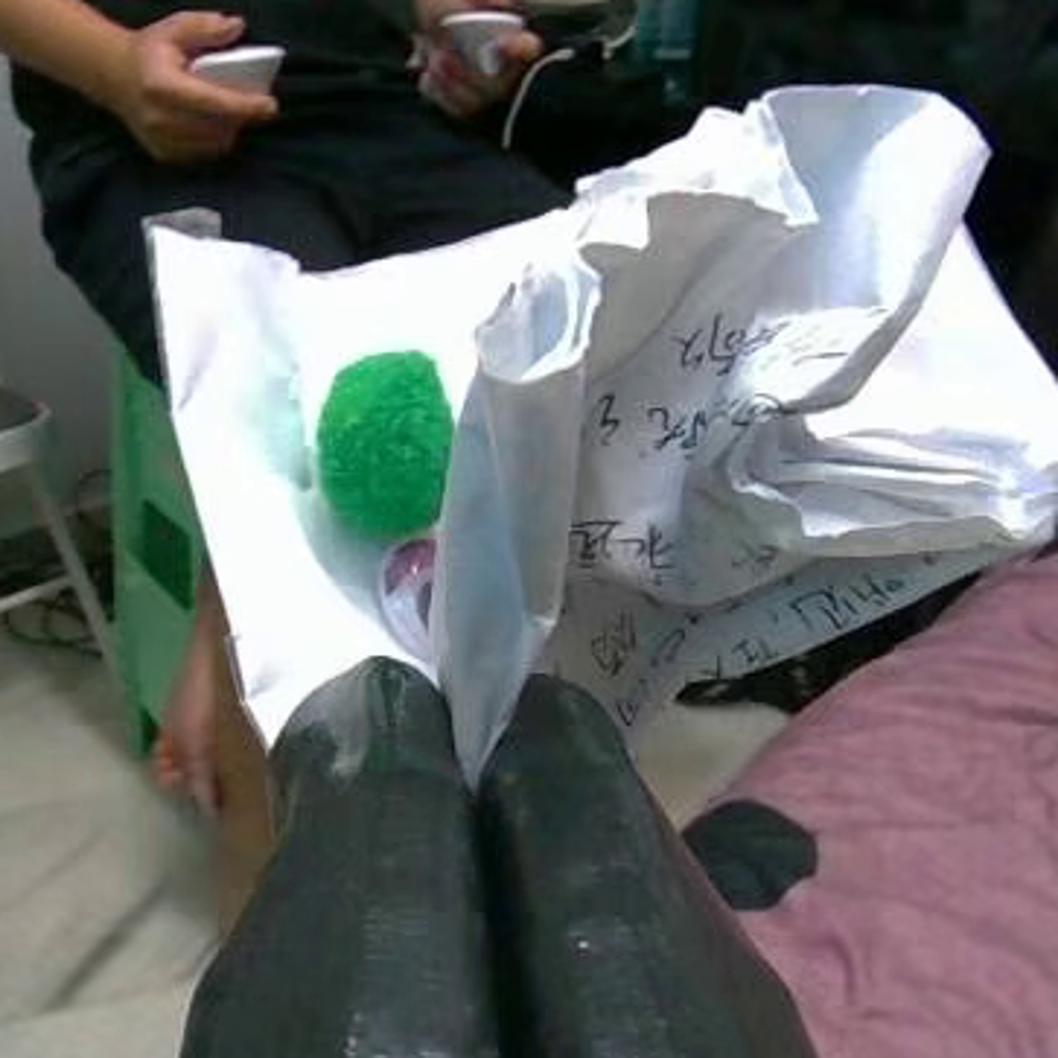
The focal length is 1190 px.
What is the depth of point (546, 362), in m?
0.083
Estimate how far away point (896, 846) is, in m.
0.589
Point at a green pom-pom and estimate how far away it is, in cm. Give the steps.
Location: (383, 441)
Opposite edges: (384, 354), (384, 543)
Size in the image = 543 - 354 = 189 px
Actual size ≈ 1.9 cm
Distance from the camera = focal length × actual size / size in the image = 1190 × 1.9 / 189 = 12.0 cm
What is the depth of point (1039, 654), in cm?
73.2
